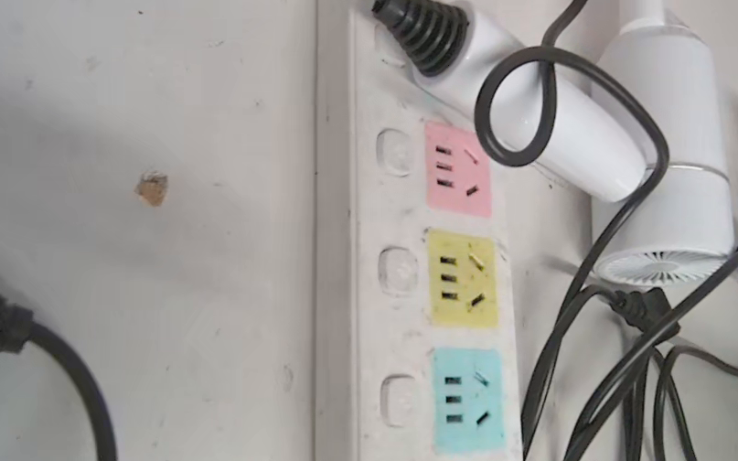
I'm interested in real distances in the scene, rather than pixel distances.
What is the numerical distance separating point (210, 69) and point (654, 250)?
21.9cm

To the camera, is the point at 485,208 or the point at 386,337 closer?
the point at 386,337

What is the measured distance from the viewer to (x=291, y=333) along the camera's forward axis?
0.755ft

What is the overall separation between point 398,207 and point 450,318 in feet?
0.149

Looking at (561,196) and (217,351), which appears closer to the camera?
(217,351)

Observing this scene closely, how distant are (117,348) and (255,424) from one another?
0.174 ft

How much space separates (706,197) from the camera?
0.306 m

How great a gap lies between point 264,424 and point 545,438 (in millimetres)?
146

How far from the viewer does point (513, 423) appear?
0.248m

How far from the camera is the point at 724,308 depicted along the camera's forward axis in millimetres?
413

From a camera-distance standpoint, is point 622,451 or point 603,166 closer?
point 603,166

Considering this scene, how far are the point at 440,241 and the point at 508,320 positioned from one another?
1.79 inches

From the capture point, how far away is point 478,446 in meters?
0.235

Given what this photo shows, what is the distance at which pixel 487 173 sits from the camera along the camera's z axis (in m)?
0.269

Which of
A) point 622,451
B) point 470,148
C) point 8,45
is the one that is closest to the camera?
point 8,45

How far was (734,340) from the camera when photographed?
410 mm

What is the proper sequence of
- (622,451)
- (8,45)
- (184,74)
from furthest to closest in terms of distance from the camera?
(622,451)
(184,74)
(8,45)

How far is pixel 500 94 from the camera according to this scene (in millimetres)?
232

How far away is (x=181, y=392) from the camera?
0.203 m

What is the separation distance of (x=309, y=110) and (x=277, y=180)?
0.113ft

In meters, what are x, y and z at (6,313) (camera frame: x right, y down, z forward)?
(-0.095, 0.021, 0.163)

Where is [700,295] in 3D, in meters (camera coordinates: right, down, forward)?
(0.159, 0.029, 0.291)

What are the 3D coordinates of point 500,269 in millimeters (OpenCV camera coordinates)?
(57, 16, 262)
